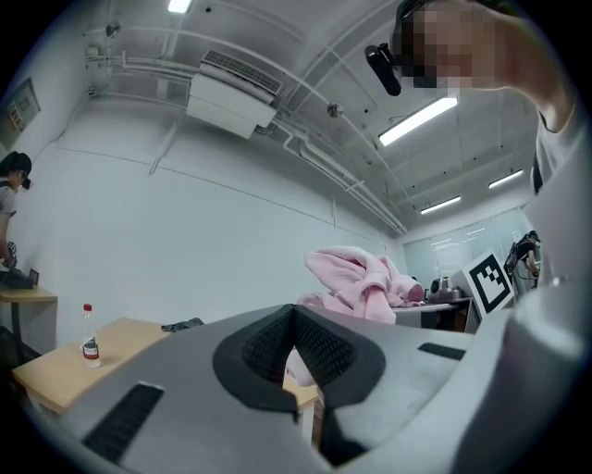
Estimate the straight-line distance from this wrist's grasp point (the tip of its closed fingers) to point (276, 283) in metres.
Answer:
1.52

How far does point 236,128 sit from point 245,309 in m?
2.10

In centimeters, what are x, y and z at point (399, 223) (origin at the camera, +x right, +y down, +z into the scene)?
(321.7, -42.4, 378.6)

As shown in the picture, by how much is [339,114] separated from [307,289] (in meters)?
2.19

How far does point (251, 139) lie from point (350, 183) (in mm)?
1854

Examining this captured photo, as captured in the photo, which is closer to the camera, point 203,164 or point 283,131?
point 203,164

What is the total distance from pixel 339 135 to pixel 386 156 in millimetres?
1362

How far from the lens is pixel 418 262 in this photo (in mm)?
4072

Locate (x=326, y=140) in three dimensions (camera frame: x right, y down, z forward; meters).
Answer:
(0.503, -1.586, 1.991)

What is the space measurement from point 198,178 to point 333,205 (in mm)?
2268

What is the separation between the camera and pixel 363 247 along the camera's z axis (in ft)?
9.92

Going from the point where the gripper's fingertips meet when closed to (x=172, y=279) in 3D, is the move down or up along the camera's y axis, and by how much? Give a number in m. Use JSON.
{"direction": "down", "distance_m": 0.305}

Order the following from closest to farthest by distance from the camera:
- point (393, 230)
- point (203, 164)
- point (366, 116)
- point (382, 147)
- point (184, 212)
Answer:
point (184, 212) < point (203, 164) < point (366, 116) < point (382, 147) < point (393, 230)

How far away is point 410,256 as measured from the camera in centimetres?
436.6

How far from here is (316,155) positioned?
6.229 ft

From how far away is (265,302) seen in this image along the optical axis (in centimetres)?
139.5

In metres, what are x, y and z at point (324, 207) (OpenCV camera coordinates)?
(0.507, -0.531, 2.471)

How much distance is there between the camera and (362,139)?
228.3 centimetres

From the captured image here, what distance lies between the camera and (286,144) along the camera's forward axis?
64.21 inches

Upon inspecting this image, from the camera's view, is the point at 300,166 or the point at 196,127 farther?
the point at 300,166

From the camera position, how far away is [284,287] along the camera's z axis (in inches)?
62.48

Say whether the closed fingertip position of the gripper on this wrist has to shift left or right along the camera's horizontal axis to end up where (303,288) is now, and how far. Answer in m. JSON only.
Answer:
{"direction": "right", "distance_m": 0.092}

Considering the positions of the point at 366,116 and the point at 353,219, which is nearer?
the point at 366,116

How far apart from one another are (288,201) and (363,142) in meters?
2.23

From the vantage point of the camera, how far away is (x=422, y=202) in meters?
3.79

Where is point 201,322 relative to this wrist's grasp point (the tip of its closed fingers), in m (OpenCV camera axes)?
(-0.681, 0.554, 0.677)

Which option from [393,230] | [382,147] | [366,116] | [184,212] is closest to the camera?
[184,212]
